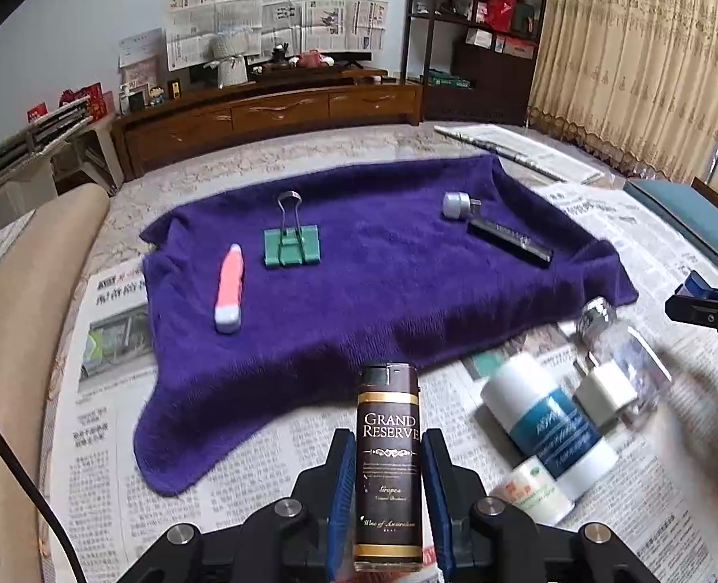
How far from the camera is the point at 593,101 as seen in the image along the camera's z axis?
75.87 inches

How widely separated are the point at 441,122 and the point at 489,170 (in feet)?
7.376

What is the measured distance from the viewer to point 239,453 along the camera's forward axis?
15.9 cm

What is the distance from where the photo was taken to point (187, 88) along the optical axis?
64.40 inches

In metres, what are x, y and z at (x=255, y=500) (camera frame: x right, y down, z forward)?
(-0.051, 0.095, 0.141)

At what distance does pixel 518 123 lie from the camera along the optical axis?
2.525 meters

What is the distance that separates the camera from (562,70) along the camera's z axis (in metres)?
2.012

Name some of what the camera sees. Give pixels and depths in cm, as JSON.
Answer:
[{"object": "green binder clip", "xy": [293, 244], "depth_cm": 26.7}, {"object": "white plug", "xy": [606, 396], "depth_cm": 15.5}, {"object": "pink-and-white knife", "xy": [230, 289], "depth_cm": 23.3}, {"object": "dark brown lighter", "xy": [389, 457], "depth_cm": 10.9}, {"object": "blue label", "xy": [551, 423], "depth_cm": 13.9}, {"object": "small white roll", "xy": [533, 494], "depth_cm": 11.8}]

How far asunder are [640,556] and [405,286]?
232 mm

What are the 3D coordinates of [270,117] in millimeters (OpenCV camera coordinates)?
(-516, -1019, 1842)

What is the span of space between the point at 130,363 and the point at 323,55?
215.8 centimetres

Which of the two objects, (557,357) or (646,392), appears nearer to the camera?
(646,392)

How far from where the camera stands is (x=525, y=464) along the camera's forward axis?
129 mm

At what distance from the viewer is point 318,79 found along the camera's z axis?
1.800 metres

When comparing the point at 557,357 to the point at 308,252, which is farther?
the point at 308,252

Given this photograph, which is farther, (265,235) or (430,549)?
(265,235)

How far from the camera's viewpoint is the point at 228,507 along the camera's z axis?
0.451 feet

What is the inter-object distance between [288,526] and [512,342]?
0.626ft
